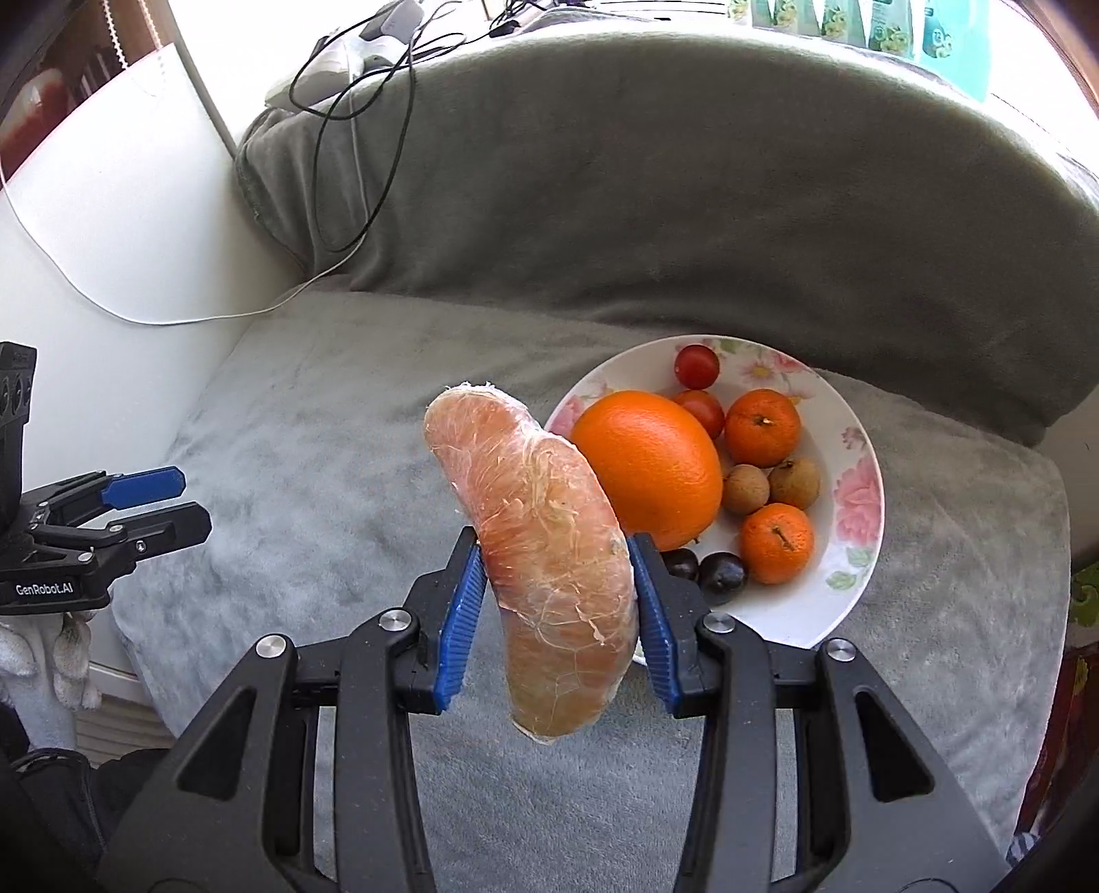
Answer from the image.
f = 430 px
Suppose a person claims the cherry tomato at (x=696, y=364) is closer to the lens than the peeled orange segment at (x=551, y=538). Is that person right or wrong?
wrong

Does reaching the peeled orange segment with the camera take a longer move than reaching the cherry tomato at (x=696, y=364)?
no

